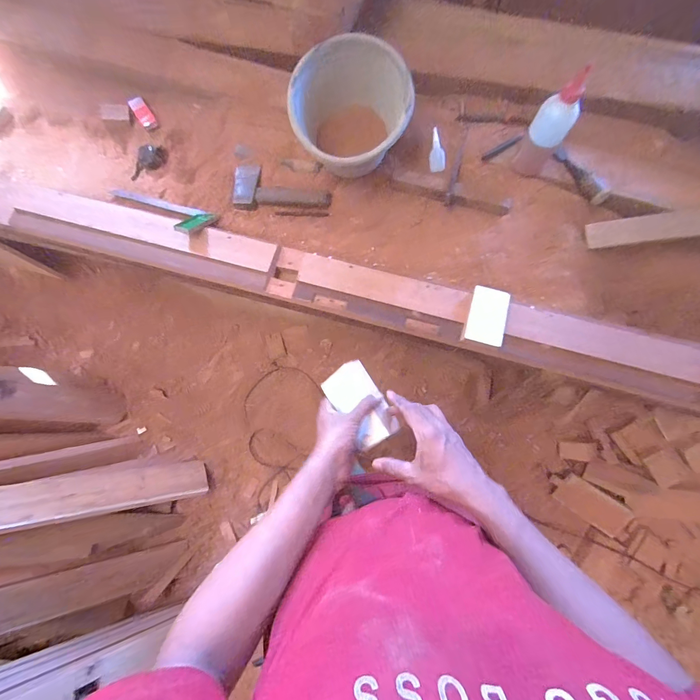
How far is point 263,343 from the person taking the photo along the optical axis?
1626 mm

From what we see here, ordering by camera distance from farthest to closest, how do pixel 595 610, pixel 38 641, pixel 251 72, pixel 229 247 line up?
pixel 38 641 → pixel 251 72 → pixel 229 247 → pixel 595 610

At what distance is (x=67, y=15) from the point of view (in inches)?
45.71

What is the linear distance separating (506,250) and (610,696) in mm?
800

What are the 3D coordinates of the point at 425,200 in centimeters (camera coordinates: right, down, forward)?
(18.1, -35.8, 83.7)

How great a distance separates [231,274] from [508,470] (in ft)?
4.262

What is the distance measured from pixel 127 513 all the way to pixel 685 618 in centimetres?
222.8

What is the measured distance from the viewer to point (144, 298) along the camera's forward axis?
1664mm

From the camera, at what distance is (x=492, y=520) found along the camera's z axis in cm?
38.1

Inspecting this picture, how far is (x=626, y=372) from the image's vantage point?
2.503 feet

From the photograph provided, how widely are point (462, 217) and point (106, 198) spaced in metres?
0.941

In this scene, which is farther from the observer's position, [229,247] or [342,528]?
[229,247]

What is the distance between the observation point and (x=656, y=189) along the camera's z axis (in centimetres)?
89.1

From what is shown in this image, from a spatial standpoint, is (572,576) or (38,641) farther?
(38,641)

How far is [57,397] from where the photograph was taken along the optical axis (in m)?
1.393

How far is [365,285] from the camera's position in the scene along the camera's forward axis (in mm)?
796

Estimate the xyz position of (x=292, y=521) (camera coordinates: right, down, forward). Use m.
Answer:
(-0.065, 0.193, 0.393)

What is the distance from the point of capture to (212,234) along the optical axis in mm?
847

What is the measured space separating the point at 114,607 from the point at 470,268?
1783mm

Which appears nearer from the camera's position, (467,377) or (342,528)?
(342,528)

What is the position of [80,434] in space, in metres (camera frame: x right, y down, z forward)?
(-1.107, 0.346, 1.436)

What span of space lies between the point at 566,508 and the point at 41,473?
2031mm

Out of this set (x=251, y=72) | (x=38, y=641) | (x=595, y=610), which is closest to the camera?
(x=595, y=610)
